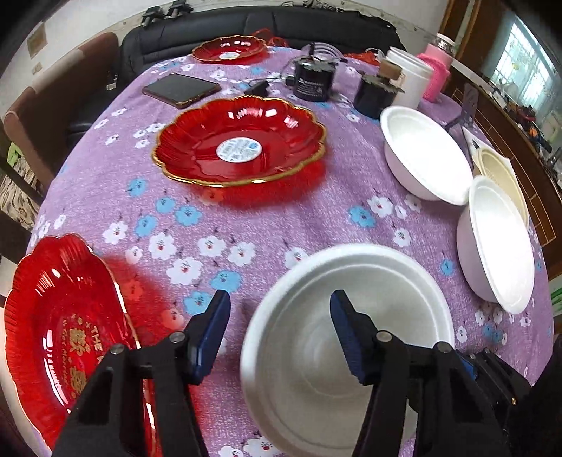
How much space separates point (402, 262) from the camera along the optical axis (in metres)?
0.116

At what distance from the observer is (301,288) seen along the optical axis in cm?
11.2

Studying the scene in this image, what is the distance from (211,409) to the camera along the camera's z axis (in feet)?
0.349

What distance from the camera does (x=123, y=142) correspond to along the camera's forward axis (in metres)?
0.202

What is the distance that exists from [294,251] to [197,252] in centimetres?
7.4

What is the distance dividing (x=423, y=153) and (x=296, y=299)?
24.3 centimetres

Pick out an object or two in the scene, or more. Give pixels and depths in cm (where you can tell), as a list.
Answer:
- sofa (316, 25)
- phone (181, 89): 25.6 cm
- purple flowered tablecloth (266, 218): 17.2 cm
- white foam bowl (316, 309): 13.1 cm
- white tub (409, 82): 22.7 cm
- beige bowl (498, 172)

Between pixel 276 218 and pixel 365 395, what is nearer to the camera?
pixel 365 395

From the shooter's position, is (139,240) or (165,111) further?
(165,111)

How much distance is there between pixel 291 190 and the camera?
0.185 meters

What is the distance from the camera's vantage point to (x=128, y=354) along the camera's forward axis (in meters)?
0.061

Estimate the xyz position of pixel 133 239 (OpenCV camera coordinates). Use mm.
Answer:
(-126, 1, 154)

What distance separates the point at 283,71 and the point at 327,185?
27.4 cm

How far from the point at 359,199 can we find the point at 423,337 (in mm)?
129

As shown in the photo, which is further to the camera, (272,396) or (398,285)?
(398,285)

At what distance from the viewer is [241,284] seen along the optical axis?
5.84 inches

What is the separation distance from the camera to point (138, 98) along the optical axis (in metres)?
0.254

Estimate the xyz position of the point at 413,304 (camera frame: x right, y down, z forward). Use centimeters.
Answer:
(8.8, 4.4, 11.8)
